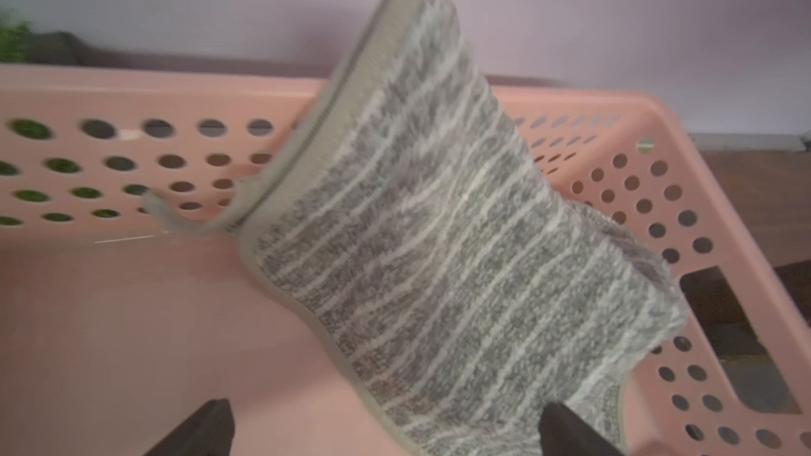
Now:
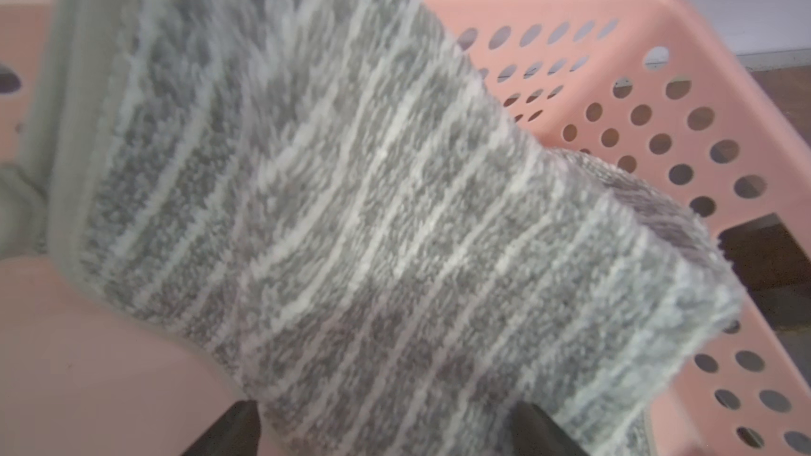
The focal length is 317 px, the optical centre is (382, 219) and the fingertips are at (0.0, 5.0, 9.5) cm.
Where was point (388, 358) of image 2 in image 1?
[450, 336]
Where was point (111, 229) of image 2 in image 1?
[292, 222]
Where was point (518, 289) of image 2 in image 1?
[546, 298]
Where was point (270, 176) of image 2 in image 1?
[410, 204]
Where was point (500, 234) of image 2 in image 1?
[536, 258]
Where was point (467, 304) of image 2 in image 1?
[509, 306]
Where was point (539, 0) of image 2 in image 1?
[567, 103]
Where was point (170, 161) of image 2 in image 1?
[345, 187]
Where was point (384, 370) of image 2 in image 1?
[447, 344]
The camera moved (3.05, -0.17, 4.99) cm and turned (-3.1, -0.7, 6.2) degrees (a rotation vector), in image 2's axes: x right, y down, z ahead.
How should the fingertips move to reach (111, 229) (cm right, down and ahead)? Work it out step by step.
In image 1: (292, 222)
Lens distortion: small
Corrected for the turn = (292, 222) rotated by (3.1, 0.7, -6.2) degrees = (296, 214)
Disparity in x = 296 - 111 = 185 px
Pixels from centre = 296 - 382 = -86 px
Depth = (focal length · move right - pixels from centre · move ahead) / disparity = (317 · 3.05 - (-86) · 4.99) / 185 = (966.85 - (-429.14)) / 185 = 1395.99 / 185 = 7.5 cm
Right of the camera = (x - centre x) · depth / focal length = (111 - 382) · 7.5 / 317 = -6.4 cm
Down from the camera = (y - centre y) · depth / focal length = (229 - 219) · 7.5 / 317 = 0.2 cm
Offset = (right, down, depth) - fingertips = (-6.4, 0.2, 7.5) - (0.0, 5.0, 9.5) = (-6.4, -4.8, -2.0) cm
Between the fingers? no
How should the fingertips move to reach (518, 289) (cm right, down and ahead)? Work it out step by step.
In image 1: (546, 298)
Lens distortion: small, but non-square pixels can throw off triangulation
Depth ≈ 8.4 cm
Right of the camera ≈ 3.6 cm
Down from the camera ≈ 1.7 cm
Offset = (right, down, depth) - fingertips = (3.6, 1.7, 8.4) - (0.0, 5.0, 9.5) = (3.6, -3.3, -1.1) cm
Between the fingers? no
